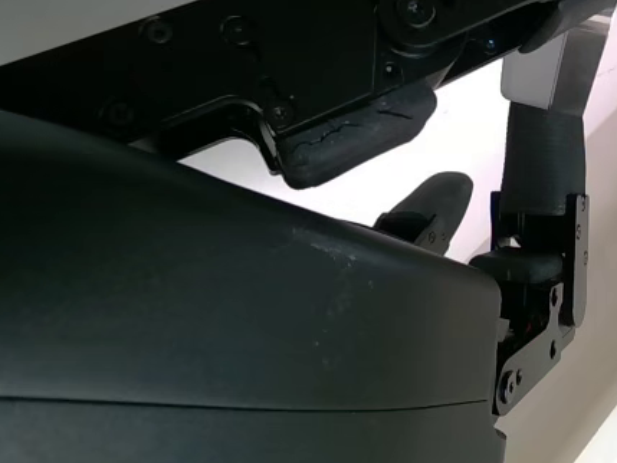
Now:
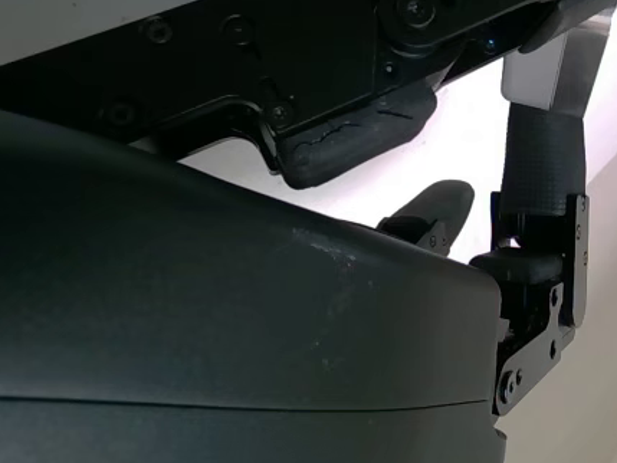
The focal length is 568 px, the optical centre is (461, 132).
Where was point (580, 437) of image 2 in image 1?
[533, 423]
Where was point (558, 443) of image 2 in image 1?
[512, 428]
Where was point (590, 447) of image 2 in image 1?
[542, 432]
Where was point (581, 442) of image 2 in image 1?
[534, 427]
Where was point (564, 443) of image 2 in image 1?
[518, 428]
